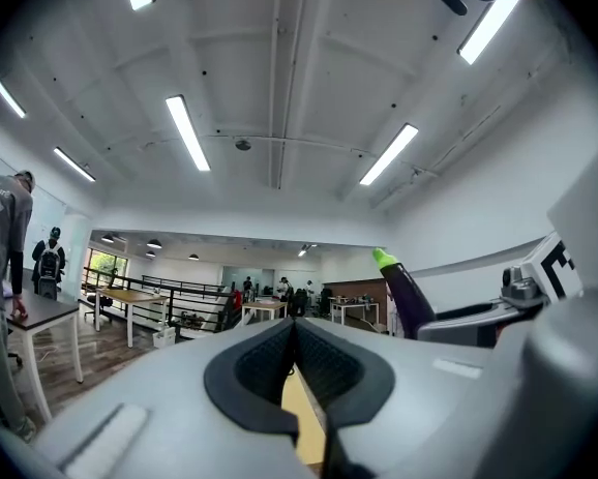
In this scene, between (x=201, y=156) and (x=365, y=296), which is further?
(x=365, y=296)

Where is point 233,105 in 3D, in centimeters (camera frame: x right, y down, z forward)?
(-102.5, -214.6, 192.4)

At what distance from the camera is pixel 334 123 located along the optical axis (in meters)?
2.204

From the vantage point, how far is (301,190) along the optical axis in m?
3.909

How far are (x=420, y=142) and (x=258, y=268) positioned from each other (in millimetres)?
5883

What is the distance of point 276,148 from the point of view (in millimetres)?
2667

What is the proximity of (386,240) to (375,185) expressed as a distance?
4.875ft

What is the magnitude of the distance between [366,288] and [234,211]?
468.1cm

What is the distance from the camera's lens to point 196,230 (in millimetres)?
3114

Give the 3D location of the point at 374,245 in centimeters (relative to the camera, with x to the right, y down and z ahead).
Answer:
(192.0, 15.3, 378.7)

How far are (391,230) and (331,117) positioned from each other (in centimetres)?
319.7

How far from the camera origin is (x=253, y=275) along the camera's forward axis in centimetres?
573.2

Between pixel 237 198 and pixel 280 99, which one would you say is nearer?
pixel 280 99

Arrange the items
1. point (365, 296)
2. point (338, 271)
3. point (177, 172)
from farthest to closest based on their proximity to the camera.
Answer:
point (338, 271)
point (365, 296)
point (177, 172)

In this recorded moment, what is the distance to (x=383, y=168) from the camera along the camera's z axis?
2.199 meters

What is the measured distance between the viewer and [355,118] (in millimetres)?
2069

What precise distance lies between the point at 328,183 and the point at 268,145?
1729 mm

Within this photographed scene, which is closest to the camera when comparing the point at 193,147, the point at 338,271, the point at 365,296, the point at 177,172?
the point at 193,147

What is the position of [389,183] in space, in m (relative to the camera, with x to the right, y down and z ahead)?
(2.187, -1.358, 3.386)

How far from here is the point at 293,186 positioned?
3871 mm

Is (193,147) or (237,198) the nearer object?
(193,147)

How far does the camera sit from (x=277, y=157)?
289.0 cm

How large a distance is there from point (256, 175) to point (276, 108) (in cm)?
178.4
